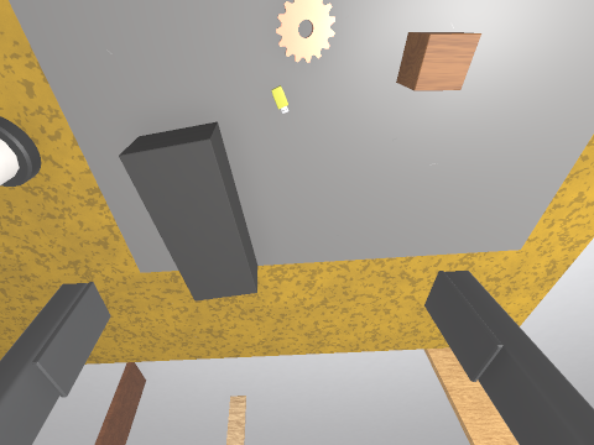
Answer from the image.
* **depth reading for the box near (196, 208):** 0.324 m
* **the gear near (317, 33) depth from viewpoint:** 0.281 m
* **the cube near (437, 59) vs point (425, 168) farther:** point (425, 168)
* **estimated 3D distance, the plug near (280, 99) to the gear near (317, 33):** 0.072 m
